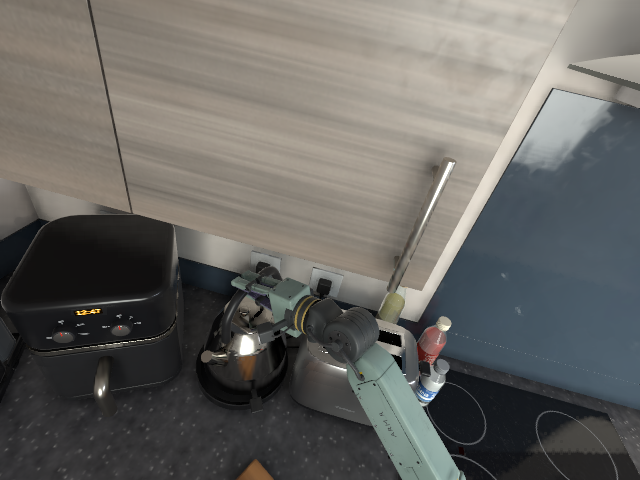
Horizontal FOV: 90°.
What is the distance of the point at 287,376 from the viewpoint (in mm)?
800

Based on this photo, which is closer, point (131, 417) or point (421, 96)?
point (421, 96)

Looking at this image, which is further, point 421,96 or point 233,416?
point 233,416

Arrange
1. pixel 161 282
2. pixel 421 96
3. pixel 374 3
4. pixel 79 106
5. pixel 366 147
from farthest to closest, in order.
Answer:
1. pixel 161 282
2. pixel 79 106
3. pixel 366 147
4. pixel 421 96
5. pixel 374 3

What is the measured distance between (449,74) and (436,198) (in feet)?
0.334

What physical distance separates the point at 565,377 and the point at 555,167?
2.138 feet

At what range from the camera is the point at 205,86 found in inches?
12.07

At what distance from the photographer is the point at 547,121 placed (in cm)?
54.7

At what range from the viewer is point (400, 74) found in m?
0.270

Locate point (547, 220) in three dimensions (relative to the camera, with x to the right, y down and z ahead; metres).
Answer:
(0.459, -0.039, 0.646)

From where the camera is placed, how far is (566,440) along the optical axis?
0.794 m

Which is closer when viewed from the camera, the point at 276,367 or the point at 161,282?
the point at 161,282

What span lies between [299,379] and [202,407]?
226mm

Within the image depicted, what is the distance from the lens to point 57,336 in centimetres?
53.1

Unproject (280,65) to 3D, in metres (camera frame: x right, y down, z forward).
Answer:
(-0.035, -0.155, 0.284)

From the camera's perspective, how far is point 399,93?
27.8 centimetres

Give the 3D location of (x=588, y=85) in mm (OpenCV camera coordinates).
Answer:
(431, -248, 513)

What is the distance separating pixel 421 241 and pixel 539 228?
45.2cm

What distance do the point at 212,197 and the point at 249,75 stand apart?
0.146m

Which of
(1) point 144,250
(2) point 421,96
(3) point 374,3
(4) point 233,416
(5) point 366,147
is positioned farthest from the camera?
(4) point 233,416

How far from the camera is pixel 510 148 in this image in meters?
0.588

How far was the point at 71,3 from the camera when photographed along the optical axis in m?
0.289

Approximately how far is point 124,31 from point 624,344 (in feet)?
3.749
